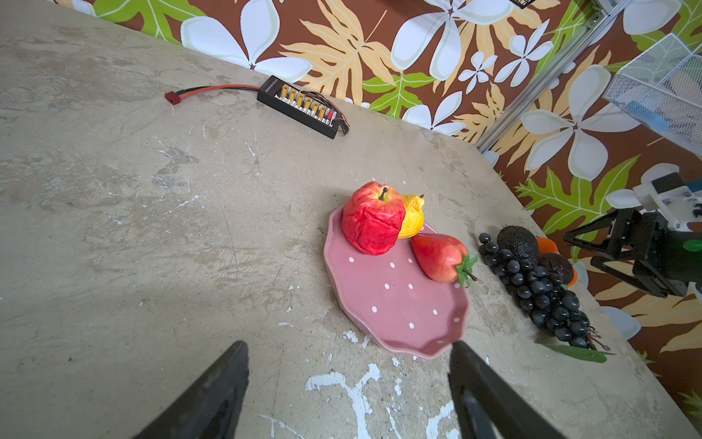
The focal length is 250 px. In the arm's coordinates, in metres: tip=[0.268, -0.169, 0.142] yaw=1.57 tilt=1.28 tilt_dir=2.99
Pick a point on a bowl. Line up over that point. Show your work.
Bowl: pixel (395, 304)
Going straight down, the gripper lands at: (270, 412)
Gap right in the picture ~ 0.114 m
Gap up in the picture ~ 0.096 m
Picture right, in the arm's axes = (cos(yaw), sin(yaw)) = (cos(1.57), sin(1.57)) = (0.001, 1.000)
Picture up, in the arm's axes = (-sin(yaw), cos(yaw)) = (-1.000, 0.001)
Move = gap right * picture right + gap up * picture up = 0.114 * (0.001, 1.000) + 0.096 * (-1.000, 0.001) = (-0.096, 0.114) m
Target = tip + move = (0.268, -0.169) + (-0.096, 0.114) = (0.172, -0.055) m
Distance to move = sqrt((-0.096)**2 + 0.114**2) = 0.149 m
Lined up to begin with (within 0.02 m)? 0.149 >= 0.02, so no
